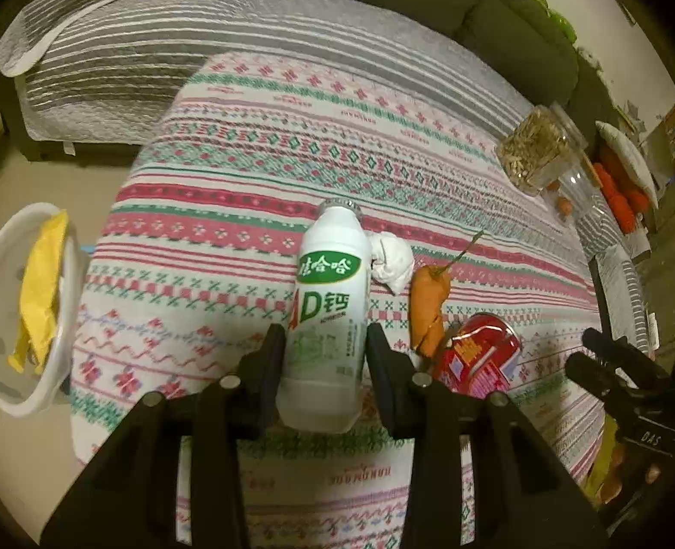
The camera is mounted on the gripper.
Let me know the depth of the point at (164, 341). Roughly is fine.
About 117 mm

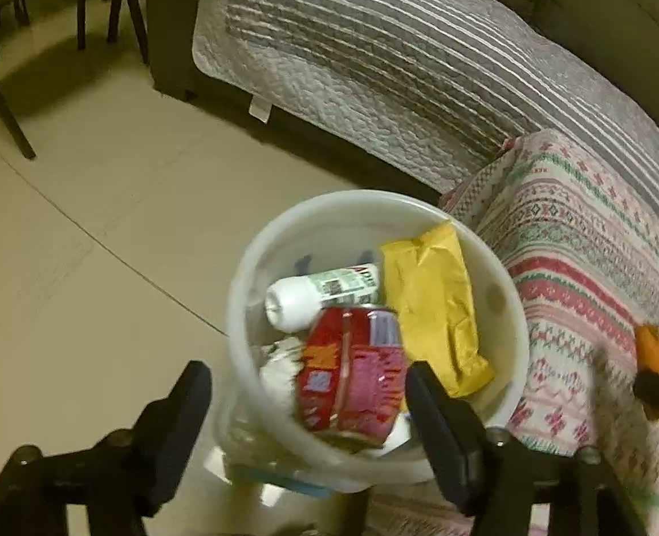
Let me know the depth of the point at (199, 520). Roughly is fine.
About 335 mm

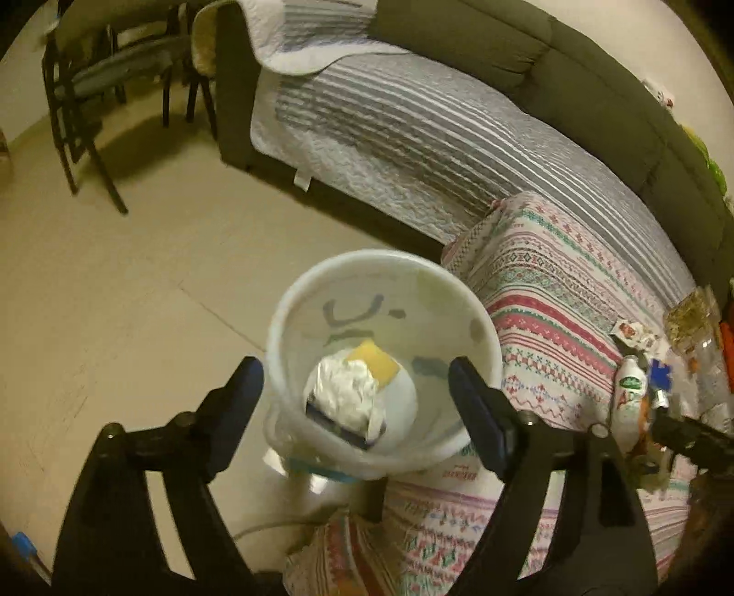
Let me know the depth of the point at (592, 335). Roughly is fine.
About 236 mm

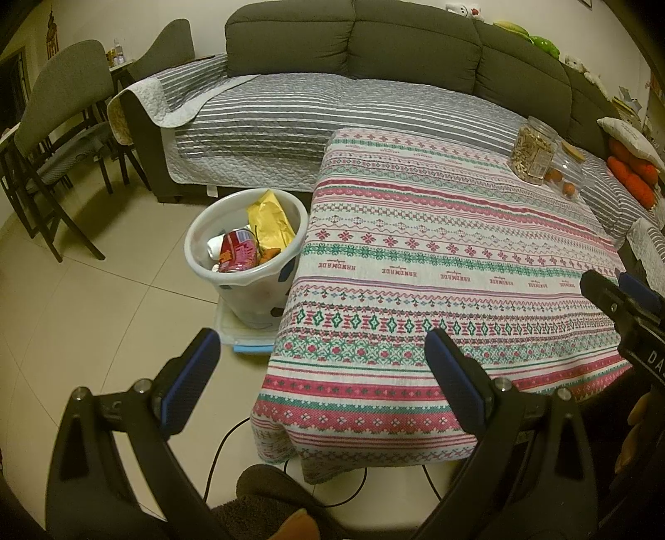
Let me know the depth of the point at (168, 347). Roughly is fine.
About 532 mm

